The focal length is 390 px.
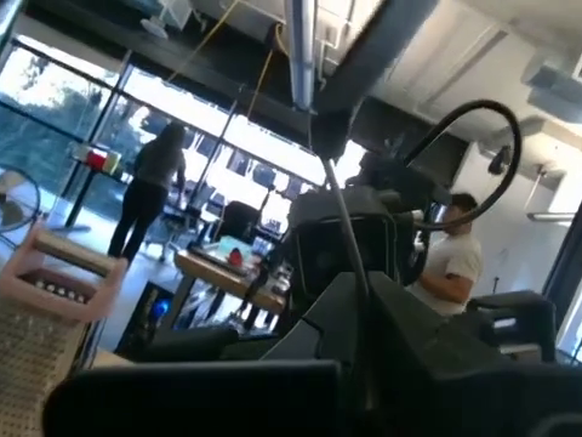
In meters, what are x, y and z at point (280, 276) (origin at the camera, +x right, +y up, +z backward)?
(-0.049, -0.303, -2.077)

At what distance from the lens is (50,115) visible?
448.3 centimetres

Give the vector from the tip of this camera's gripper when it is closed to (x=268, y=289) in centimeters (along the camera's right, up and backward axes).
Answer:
(-12.2, -31.5, -176.1)

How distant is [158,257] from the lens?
4134 millimetres

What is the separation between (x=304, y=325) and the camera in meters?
0.072

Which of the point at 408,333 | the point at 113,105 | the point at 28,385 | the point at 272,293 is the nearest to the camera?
the point at 408,333

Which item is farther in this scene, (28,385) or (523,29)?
(523,29)

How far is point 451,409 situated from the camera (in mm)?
49

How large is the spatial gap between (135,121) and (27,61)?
1284 millimetres

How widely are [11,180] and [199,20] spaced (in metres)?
2.587

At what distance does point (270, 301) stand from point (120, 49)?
4.014 meters

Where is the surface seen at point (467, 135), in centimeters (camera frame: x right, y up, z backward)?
(206.2, 97.0, -441.2)

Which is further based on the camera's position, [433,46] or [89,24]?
[89,24]

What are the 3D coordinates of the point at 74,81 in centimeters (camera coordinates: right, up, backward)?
(-234.9, 148.9, -452.0)

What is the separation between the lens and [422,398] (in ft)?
0.194

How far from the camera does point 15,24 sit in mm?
4543

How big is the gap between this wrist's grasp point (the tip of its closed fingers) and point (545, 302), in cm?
11.5

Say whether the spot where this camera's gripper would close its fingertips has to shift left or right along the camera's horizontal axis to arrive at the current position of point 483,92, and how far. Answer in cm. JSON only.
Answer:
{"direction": "right", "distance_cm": 180.1}

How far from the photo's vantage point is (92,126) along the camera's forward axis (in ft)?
14.758

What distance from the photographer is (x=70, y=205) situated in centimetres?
424.8

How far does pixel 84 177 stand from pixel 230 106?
1707mm

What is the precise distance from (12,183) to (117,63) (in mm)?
1924

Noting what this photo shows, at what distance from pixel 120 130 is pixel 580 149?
185.98 inches

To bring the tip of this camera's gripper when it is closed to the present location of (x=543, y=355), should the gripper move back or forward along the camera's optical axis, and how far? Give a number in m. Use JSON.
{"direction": "forward", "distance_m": 0.065}

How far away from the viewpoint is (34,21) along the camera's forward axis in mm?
4558

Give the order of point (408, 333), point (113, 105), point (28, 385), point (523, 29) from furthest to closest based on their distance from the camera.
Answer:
point (113, 105), point (523, 29), point (28, 385), point (408, 333)

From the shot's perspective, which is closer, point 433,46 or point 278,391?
point 278,391
